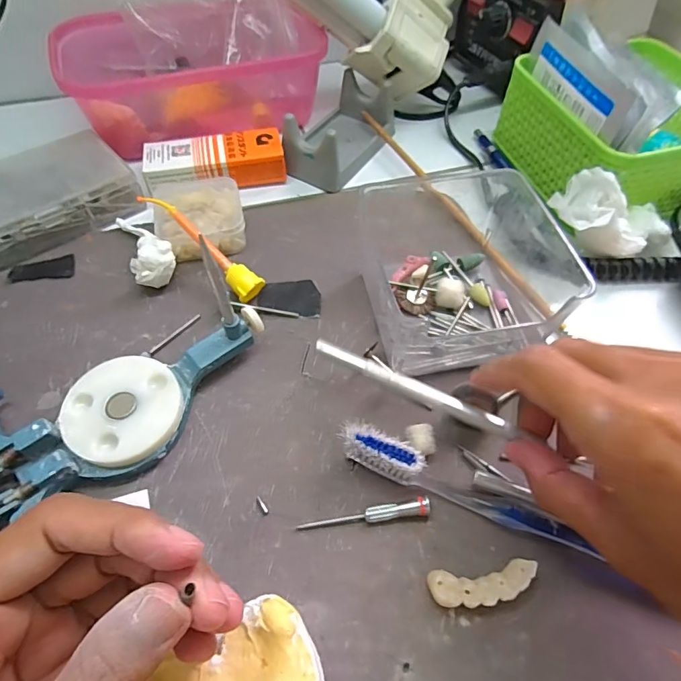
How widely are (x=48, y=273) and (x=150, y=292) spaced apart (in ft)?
0.218

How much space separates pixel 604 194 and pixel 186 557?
0.950 feet

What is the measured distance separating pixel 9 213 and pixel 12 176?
42 millimetres

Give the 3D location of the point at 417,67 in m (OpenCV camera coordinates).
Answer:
(0.059, -0.210, 0.350)

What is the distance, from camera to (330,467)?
22.3 centimetres

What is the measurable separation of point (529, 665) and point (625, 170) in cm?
26.9

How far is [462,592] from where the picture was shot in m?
0.187

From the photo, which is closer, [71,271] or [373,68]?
[71,271]

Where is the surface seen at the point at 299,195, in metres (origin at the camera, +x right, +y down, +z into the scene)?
(-0.030, -0.107, 0.338)

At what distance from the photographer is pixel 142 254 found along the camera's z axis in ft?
0.862

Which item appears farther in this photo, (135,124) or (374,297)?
(135,124)

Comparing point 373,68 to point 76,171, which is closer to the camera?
point 76,171

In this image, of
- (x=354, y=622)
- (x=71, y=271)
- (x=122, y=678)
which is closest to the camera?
(x=122, y=678)

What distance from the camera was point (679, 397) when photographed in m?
0.130

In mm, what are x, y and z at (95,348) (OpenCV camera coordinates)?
(-139, 4, 258)

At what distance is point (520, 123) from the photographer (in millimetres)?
340

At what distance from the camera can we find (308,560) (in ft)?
0.654

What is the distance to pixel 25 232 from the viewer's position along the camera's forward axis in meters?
0.280

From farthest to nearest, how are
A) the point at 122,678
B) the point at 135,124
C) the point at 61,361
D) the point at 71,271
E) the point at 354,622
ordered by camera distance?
the point at 135,124 → the point at 71,271 → the point at 61,361 → the point at 354,622 → the point at 122,678

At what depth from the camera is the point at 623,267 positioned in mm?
290

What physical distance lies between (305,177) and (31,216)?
0.181 metres

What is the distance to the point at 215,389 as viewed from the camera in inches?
9.64

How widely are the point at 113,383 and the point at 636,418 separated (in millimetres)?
219
